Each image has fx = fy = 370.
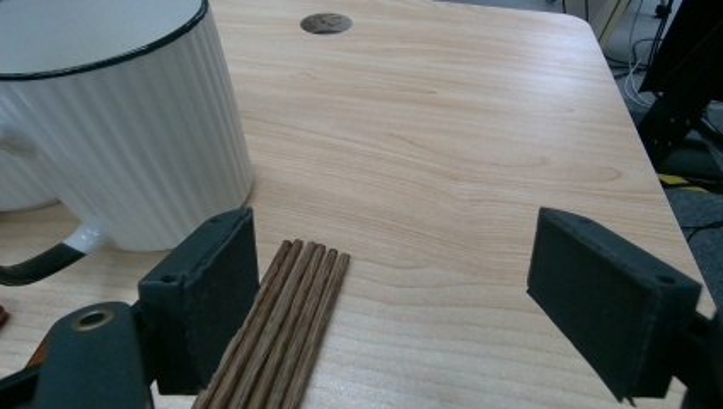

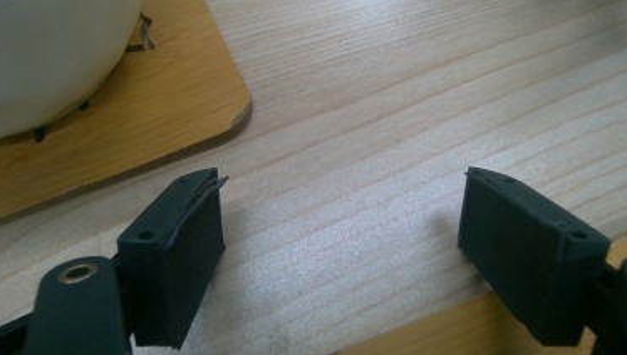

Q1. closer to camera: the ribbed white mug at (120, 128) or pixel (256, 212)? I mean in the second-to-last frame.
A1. The ribbed white mug at (120, 128).

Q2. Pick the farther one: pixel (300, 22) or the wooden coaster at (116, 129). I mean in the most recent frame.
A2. Pixel (300, 22).

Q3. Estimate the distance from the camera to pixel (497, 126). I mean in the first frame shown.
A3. 24.8 cm.

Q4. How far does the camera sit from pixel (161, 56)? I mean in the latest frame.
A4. 13.1 cm.

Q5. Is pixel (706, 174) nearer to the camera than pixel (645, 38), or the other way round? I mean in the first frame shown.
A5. Pixel (706, 174).

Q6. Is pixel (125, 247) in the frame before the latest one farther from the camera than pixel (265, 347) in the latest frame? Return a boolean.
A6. True

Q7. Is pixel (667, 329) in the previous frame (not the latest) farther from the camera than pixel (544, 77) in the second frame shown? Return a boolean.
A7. False

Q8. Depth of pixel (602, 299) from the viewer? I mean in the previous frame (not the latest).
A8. 7.3 cm.

